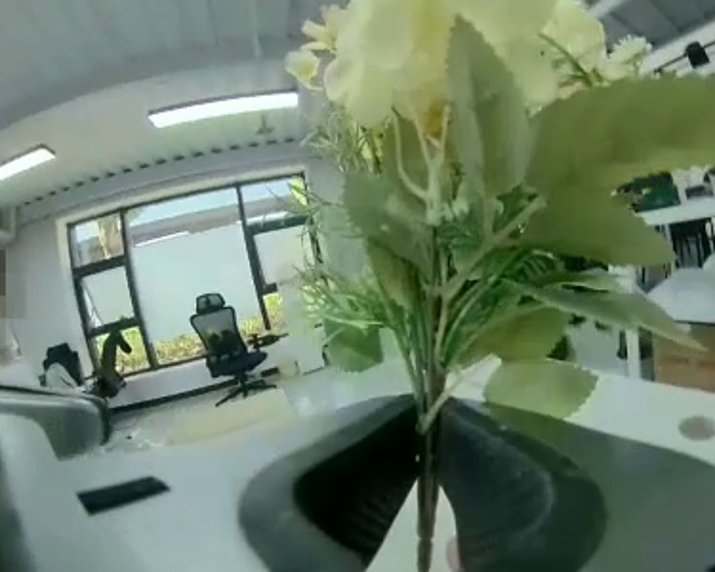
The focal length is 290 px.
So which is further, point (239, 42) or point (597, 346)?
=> point (239, 42)
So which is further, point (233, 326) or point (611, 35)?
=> point (233, 326)
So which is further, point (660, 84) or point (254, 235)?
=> point (254, 235)
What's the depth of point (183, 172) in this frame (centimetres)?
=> 327 centimeters
